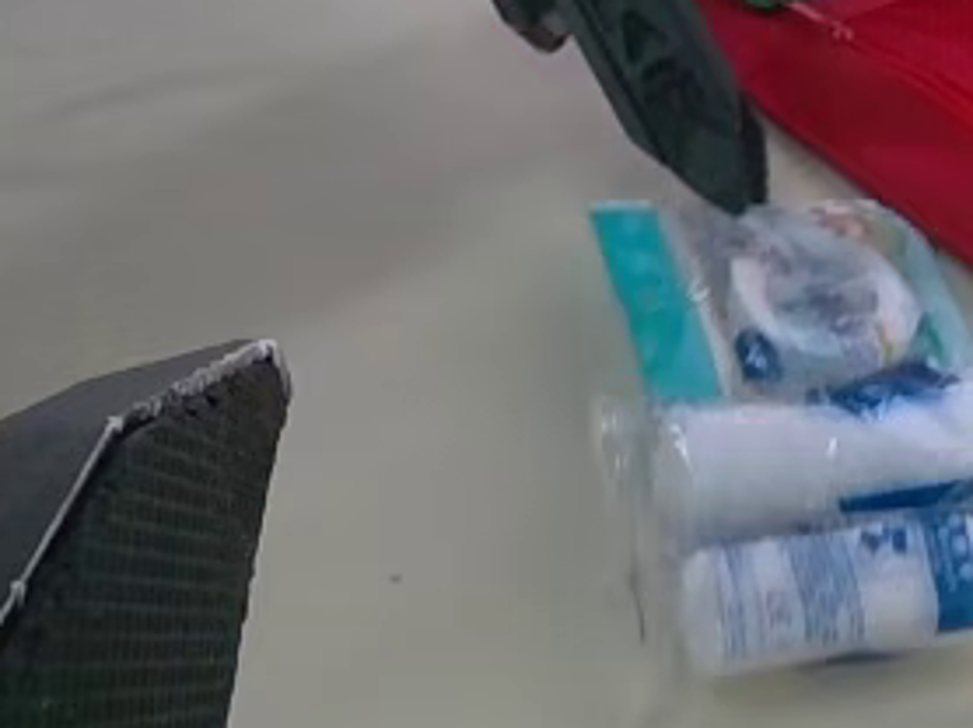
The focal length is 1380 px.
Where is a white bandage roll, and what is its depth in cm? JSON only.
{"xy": [736, 470], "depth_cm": 30.3}
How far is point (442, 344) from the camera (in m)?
0.358
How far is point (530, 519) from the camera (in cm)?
32.1
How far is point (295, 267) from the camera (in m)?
0.377
